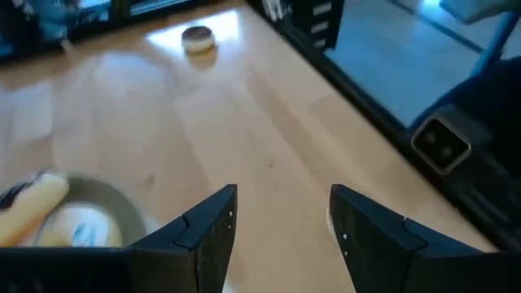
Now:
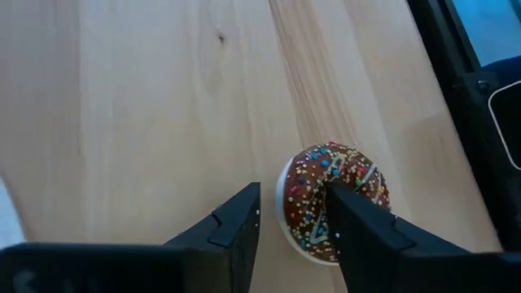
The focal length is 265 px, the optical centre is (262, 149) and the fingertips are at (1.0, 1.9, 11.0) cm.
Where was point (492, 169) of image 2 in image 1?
[440, 177]
